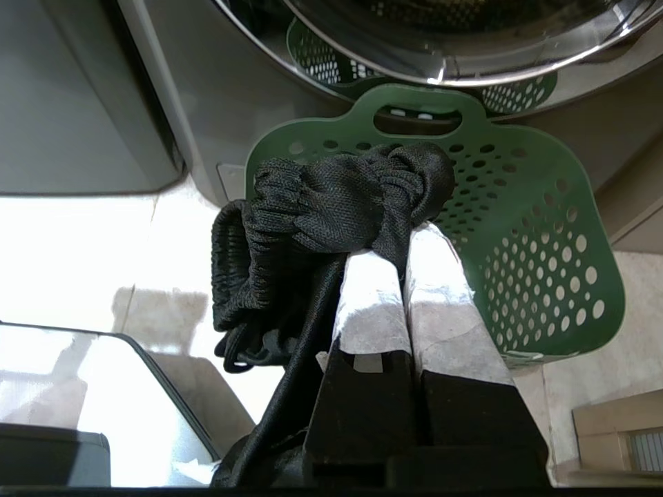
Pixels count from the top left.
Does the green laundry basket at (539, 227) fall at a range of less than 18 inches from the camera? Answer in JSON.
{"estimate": false}
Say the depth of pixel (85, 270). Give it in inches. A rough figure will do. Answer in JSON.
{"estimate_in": 30}
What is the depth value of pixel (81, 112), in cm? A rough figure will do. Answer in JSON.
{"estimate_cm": 62}
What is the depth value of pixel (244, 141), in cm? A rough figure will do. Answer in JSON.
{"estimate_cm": 62}
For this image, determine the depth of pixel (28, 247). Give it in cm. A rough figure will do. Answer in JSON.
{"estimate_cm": 77}
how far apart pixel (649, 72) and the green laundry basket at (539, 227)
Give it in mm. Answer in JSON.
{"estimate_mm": 211}
